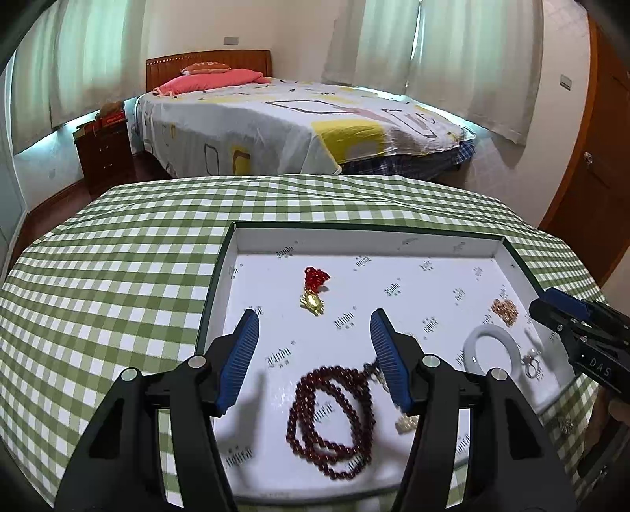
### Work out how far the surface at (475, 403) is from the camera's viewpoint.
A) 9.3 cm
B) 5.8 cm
B) 5.8 cm

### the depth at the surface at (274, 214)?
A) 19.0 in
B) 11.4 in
B) 11.4 in

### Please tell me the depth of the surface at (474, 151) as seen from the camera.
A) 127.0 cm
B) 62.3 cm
A) 127.0 cm

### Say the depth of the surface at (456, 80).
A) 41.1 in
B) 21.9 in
A) 41.1 in

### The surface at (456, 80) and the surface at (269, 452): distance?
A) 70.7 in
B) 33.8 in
A) 70.7 in

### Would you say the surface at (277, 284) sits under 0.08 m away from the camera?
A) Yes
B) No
B) No

